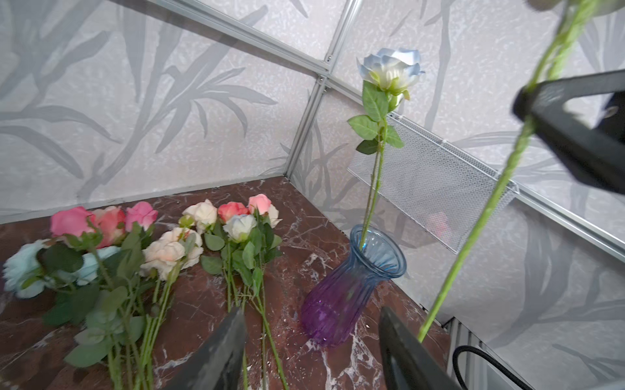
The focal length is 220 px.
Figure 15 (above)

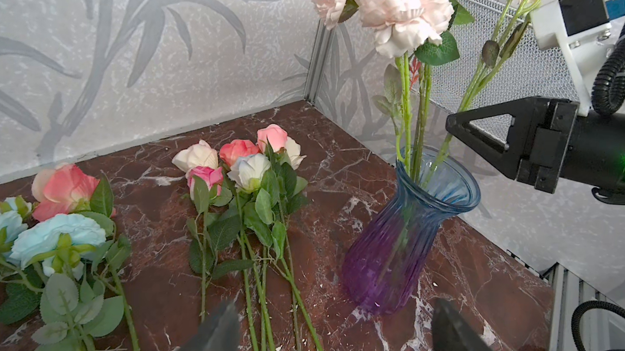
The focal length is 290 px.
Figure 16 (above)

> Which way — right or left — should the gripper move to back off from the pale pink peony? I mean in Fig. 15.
right
